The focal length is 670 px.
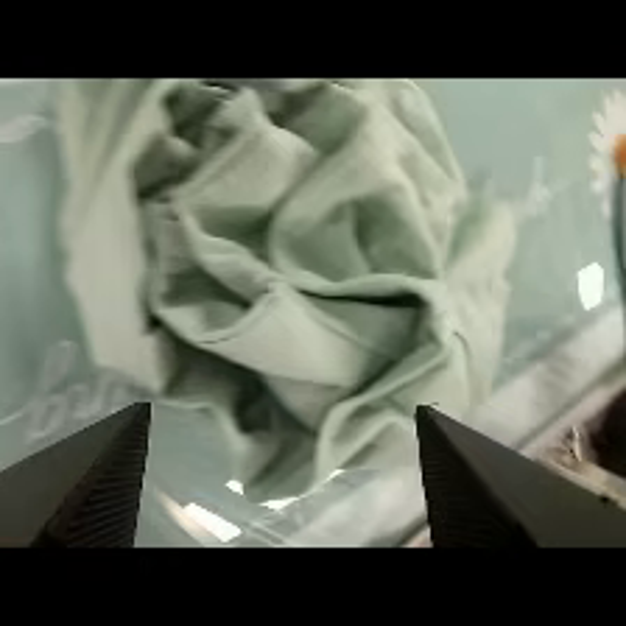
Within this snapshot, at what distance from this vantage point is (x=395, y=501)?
16.41 inches

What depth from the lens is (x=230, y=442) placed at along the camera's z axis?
341mm

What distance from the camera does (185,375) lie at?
1.073ft

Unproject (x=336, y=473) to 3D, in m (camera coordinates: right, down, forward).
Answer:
(0.026, 0.086, 0.383)

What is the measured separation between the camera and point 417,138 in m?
0.419

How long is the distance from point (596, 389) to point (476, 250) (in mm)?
191

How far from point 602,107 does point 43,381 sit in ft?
1.615

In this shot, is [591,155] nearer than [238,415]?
No

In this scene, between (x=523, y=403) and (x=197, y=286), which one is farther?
(x=523, y=403)

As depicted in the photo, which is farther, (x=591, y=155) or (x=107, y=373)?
(x=591, y=155)

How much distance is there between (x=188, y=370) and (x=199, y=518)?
0.244 feet

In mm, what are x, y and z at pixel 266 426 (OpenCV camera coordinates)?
(-13, 54, 351)

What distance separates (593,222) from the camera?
0.554m

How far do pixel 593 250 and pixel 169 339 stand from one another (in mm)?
395

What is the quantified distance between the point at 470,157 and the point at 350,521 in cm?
25.1

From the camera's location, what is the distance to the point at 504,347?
1.612 feet

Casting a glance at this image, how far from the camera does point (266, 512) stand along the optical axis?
0.358m

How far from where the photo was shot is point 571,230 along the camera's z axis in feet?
1.755

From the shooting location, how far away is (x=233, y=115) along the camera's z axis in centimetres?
33.8

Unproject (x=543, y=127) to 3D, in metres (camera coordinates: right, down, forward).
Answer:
(0.188, -0.148, 0.502)
